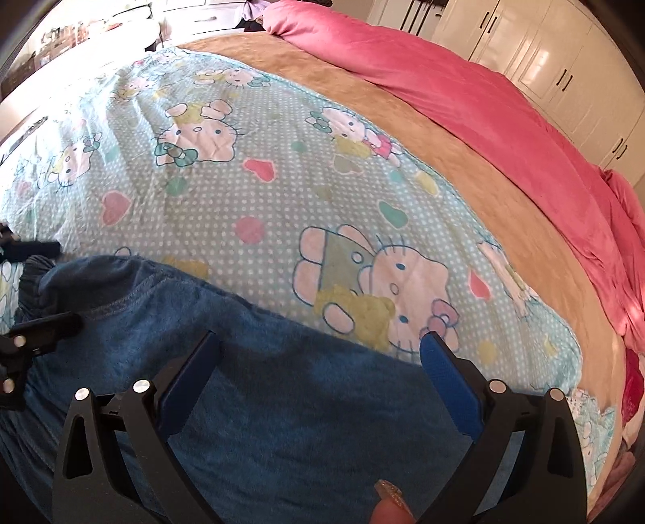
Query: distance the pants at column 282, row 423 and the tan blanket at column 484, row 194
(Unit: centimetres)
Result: 33.9 centimetres
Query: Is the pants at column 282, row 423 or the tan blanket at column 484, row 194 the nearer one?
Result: The pants
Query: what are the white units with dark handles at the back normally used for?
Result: Storing clothes and household items
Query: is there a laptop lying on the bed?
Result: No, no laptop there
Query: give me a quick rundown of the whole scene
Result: A wide-angle view looks over a bed covered in layered bedding, with a pale blue Hello Kitty print on top of tan fabric and a bright pink cover toward the right. Dark blue denim-like clothing lies in the foreground between black gripper jaws with blue pads, and a fingertip shows at the bottom edge. White cabinets with dark handles stand in the background.
